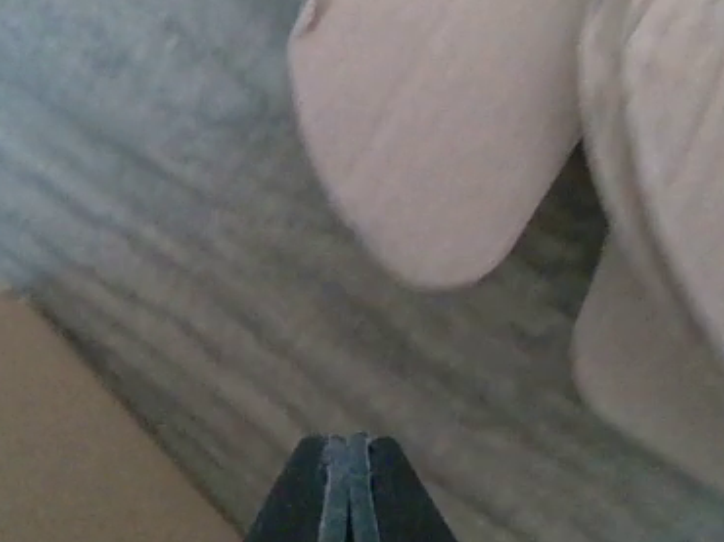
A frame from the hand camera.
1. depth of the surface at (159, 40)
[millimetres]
Close to 149 millimetres.
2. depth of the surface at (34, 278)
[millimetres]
Close to 179 millimetres.
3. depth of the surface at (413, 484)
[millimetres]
Close to 78 millimetres.
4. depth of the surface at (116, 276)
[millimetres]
Close to 169 millimetres.
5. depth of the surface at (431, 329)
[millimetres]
Close to 141 millimetres.
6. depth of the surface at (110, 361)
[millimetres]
Close to 175 millimetres.
